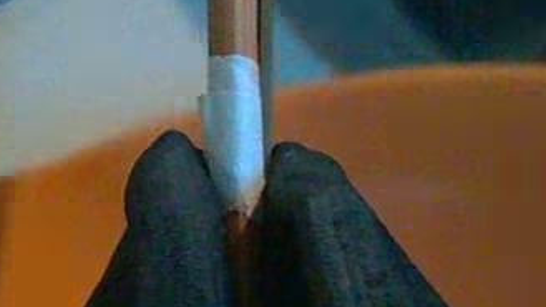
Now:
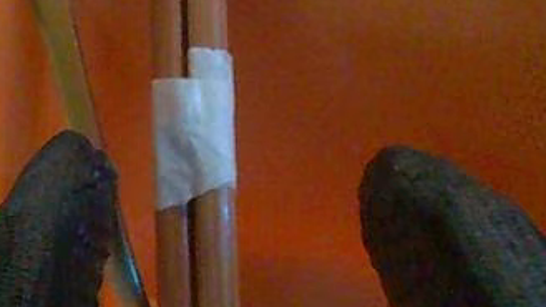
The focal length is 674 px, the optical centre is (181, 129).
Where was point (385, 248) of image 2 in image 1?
on the gripper
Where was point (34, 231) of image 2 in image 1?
on the gripper
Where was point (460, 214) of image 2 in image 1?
on the gripper
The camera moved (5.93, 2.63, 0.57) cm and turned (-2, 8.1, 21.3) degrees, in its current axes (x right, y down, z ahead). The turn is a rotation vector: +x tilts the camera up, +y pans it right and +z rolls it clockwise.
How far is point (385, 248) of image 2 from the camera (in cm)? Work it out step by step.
Same point in image 1: it moves with the camera, so can't triangulate
Depth ~ 9.3 cm
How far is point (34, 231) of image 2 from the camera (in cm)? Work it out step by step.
Same point in image 1: it moves with the camera, so can't triangulate
Depth ~ 7.7 cm
